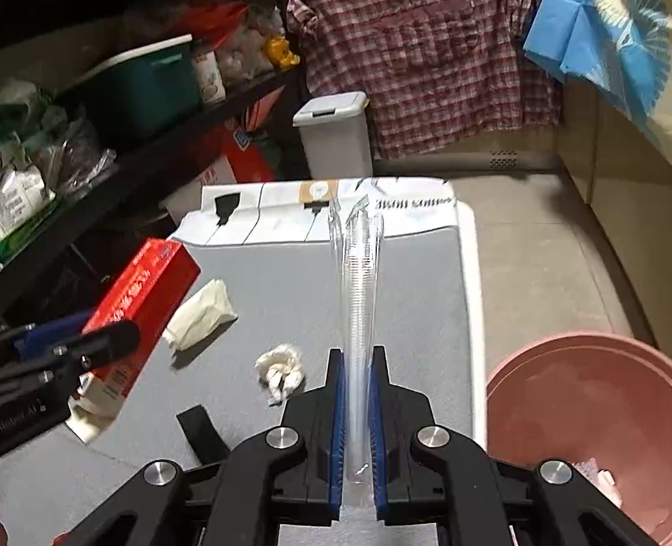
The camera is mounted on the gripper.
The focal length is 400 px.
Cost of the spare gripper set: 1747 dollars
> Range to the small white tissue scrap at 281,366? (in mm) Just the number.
338
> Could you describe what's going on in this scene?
A black robotic gripper is holding a long piece of clear plastic over a grey surface, while another black gripper on the left is by a red box. Crumpled white tissues lie on the surface, and a pink tub stands to the right. Behind are a cluttered dark shelf, a small lidded bin and a hanging checked cloth.
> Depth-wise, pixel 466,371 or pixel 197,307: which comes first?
pixel 466,371
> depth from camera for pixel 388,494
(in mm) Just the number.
68
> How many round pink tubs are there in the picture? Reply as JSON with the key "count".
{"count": 1}
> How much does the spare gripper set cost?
1747 dollars
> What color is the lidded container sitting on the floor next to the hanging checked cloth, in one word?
White
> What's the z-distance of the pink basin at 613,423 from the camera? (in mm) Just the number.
358
